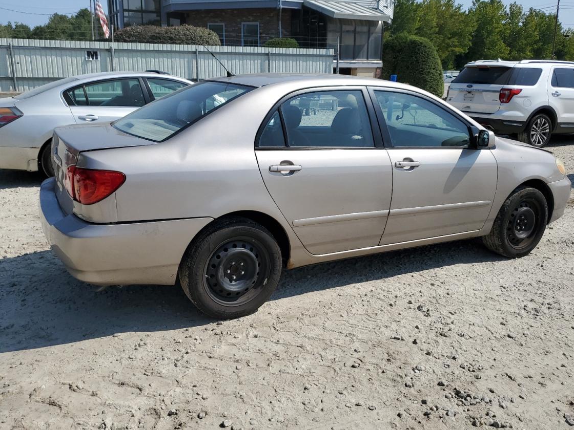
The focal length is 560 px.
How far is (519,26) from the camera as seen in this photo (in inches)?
2941

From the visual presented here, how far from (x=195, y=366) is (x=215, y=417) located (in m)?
0.52

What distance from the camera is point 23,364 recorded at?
3.36m

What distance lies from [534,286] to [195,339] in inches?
114

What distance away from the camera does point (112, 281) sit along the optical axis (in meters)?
3.58

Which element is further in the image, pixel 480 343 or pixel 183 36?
pixel 183 36

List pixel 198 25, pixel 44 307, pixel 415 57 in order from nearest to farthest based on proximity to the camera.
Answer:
pixel 44 307 → pixel 415 57 → pixel 198 25

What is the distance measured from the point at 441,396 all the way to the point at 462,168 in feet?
7.17

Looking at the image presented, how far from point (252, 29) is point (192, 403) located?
108 feet

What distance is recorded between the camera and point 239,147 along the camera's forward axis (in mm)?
3789

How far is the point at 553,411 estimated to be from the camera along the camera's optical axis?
304 centimetres

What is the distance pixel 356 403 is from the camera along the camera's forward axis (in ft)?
10.1

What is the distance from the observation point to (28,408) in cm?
296

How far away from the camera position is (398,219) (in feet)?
14.7

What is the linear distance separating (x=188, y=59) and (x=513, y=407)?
19.7 m

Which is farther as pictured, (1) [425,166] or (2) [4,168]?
(2) [4,168]

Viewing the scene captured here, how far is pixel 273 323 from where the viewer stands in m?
3.97

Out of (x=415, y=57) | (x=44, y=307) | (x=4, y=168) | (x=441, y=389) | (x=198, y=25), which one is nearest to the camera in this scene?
(x=441, y=389)

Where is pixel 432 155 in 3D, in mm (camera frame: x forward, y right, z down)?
(4577, 1189, -483)

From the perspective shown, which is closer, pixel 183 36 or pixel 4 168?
pixel 4 168

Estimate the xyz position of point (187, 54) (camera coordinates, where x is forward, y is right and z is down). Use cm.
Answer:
(2076, -367, -594)

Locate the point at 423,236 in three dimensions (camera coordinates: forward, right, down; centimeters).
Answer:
(472, 115, 18)

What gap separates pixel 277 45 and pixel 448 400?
27.9 m
